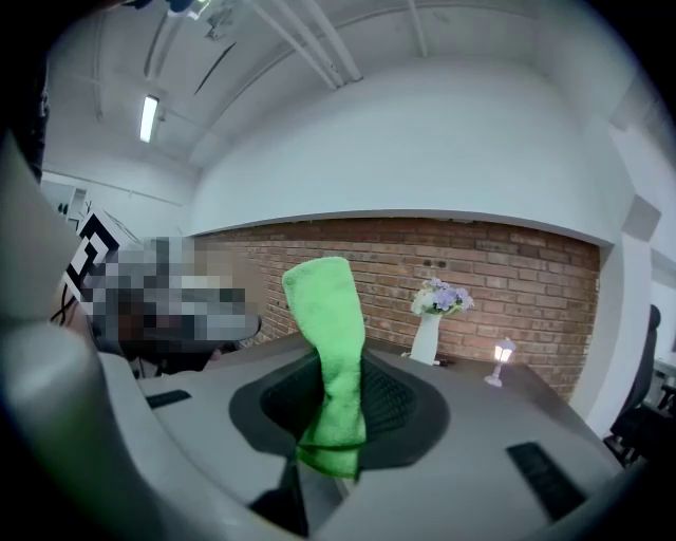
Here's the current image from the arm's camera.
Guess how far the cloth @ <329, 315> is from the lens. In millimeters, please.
103 millimeters.

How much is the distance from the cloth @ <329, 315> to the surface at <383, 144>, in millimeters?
990 millimeters.

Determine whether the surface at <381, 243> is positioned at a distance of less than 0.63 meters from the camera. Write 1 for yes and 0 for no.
0

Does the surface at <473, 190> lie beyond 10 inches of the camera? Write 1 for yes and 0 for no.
1

